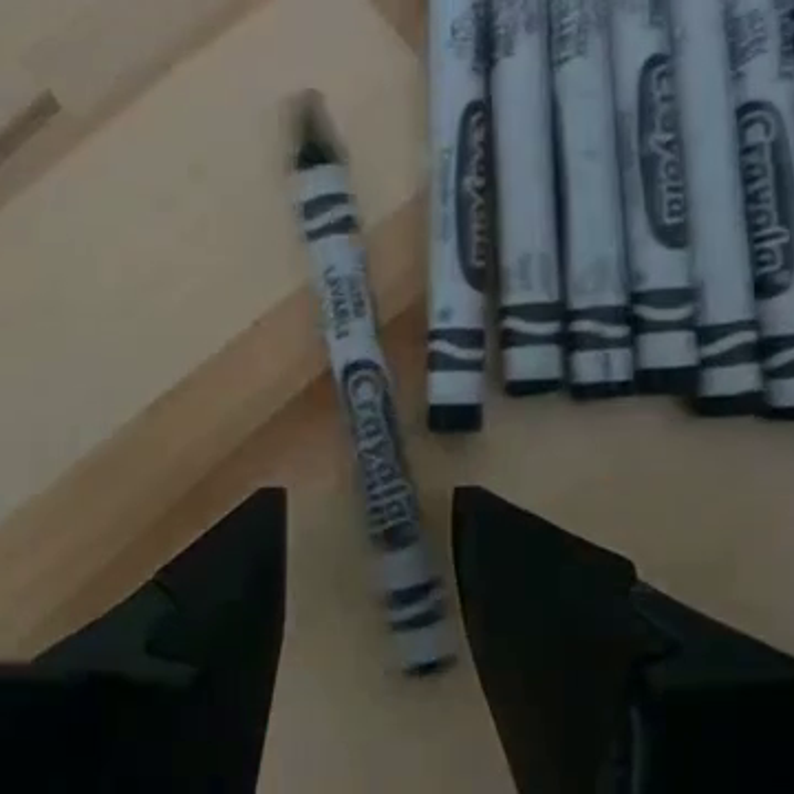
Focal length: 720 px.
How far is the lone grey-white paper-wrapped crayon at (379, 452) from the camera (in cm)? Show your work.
Physical size ~ 9.4 cm
Endpoints: (301, 99), (428, 672)
Size in the image = sqrt((428 - 301)**2 + (672 - 99)**2) = 587 px
Distance from the camera = focal length * physical size / size in the image = 720 * 9.4 / 587 = 11.5 cm
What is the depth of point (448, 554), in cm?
11.3
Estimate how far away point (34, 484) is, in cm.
11.8
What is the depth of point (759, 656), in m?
0.061
